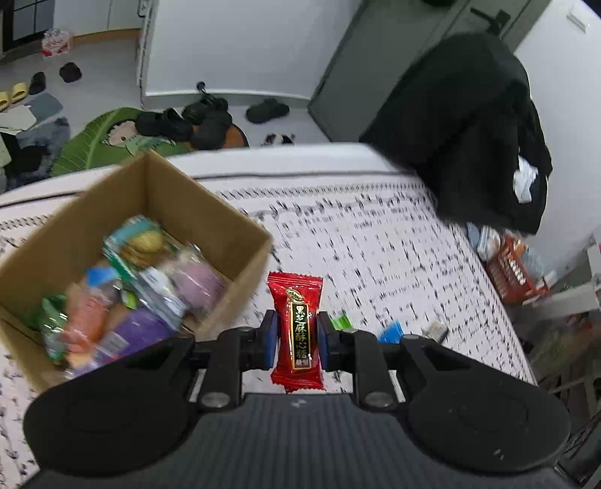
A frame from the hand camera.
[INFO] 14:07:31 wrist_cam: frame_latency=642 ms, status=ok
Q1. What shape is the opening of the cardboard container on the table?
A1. The container's opening is rectangular.

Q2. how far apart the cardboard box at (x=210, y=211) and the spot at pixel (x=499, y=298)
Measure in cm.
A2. About 53.9 centimeters

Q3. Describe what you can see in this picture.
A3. A black gripper holds a red wrapped snack over a table with a script-patterned cloth, beside an open cardboard box of colourful packets, with shoes and a green mat on the floor beyond.

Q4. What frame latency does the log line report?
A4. 642 ms

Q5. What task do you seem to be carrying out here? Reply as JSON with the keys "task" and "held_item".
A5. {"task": "moving packaged snacks between the table and a box", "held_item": "red wrapped snack"}

